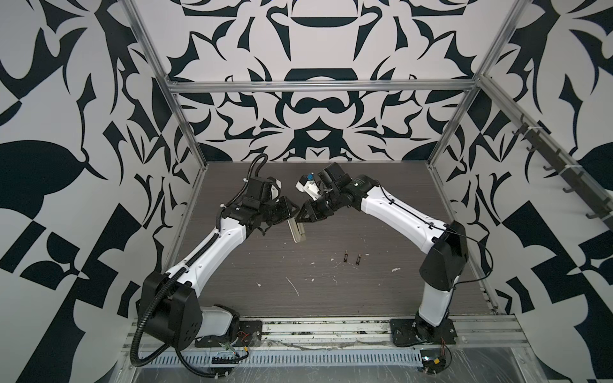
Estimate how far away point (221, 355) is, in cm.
73.9
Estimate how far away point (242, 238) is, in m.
0.566
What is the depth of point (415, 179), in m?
1.207
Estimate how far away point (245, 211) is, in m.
0.590
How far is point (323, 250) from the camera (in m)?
0.932
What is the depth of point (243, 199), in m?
0.640
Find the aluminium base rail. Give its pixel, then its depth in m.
(336, 335), 0.750 m
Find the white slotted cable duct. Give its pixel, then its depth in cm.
(194, 360), 71.0 cm
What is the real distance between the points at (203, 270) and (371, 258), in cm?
64.4
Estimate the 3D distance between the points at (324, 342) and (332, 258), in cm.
27.3
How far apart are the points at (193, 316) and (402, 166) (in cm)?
112.1
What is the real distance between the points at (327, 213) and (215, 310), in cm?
38.2
